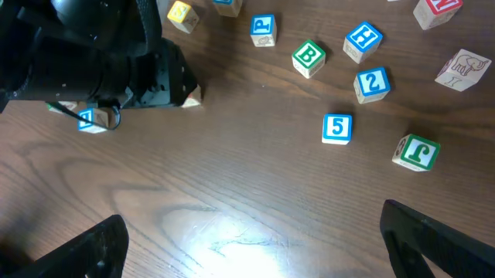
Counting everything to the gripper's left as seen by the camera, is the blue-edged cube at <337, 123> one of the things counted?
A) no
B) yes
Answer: A) no
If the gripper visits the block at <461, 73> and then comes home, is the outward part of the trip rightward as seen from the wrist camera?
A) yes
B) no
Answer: A) yes
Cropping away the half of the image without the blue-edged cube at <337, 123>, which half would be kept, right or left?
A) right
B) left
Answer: A) right
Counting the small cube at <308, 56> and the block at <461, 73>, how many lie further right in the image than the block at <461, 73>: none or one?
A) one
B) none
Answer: B) none
